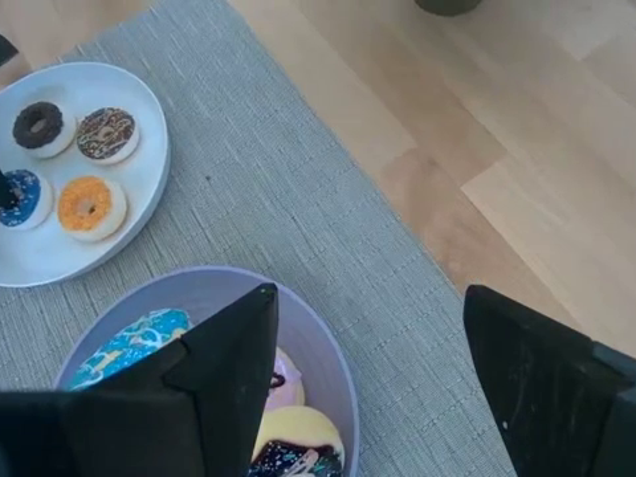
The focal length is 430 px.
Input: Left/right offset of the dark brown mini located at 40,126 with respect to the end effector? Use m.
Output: My estimate is 0.261 metres to the left.
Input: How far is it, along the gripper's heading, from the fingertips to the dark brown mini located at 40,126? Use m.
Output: Around 0.272 metres to go.
